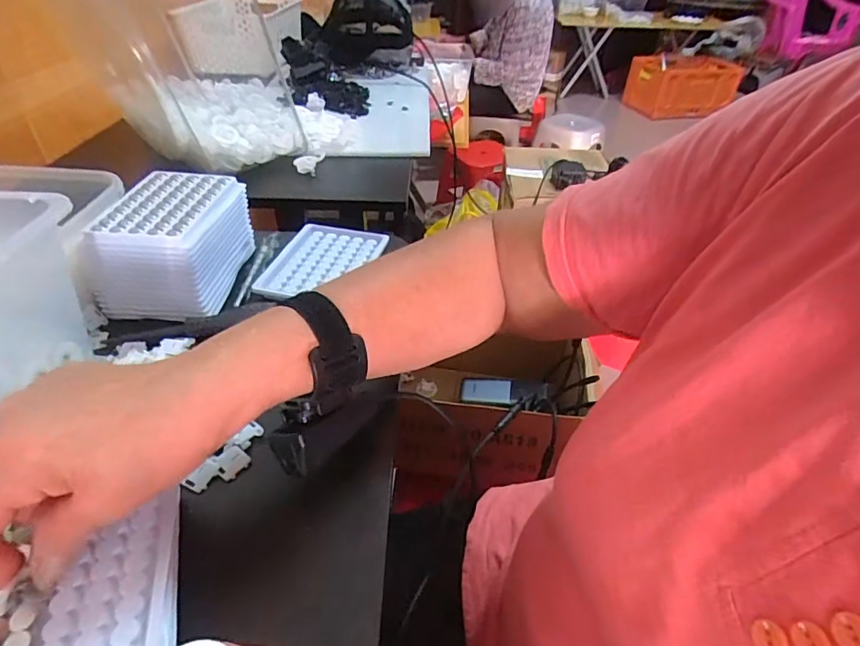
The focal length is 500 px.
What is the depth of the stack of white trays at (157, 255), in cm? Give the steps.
Edges: (80, 246), (254, 246)
True size ≈ 16.2 cm
Size in the image = 254 − 80 = 174 px
Distance = focal length × true size ÷ size in the image = 500 × 16.2 ÷ 174 = 46.6 cm
